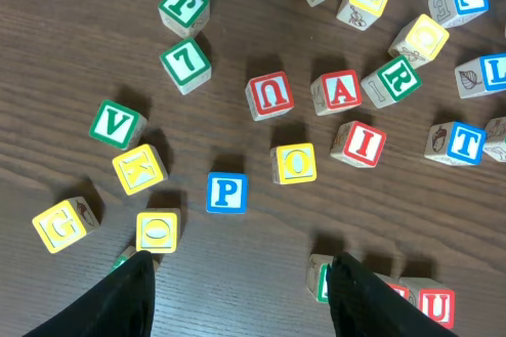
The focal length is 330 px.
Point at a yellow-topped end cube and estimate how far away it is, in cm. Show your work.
Position in the image: (292, 157)
Edges: (273, 166), (314, 162)
Apparent span = sqrt((314 - 273)^2 + (166 - 162)^2) = 41 px
Physical span ≈ 3.3 cm
Distance from the camera = focal length * physical span / apparent span = 330 * 3.3 / 41 = 26.6 cm
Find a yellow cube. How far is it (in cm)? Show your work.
Position in the image: (65, 223)
Edges: (55, 206), (76, 241)
Apparent span = sqrt((76 - 55)^2 + (241 - 206)^2) = 41 px
Physical span ≈ 3.0 cm
Distance from the camera = focal length * physical span / apparent span = 330 * 3.0 / 41 = 24.1 cm
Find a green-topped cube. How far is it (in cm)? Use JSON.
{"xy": [185, 3], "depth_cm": 25.8}
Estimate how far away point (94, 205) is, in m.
0.274
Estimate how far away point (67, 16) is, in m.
0.279
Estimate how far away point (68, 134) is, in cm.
27.5
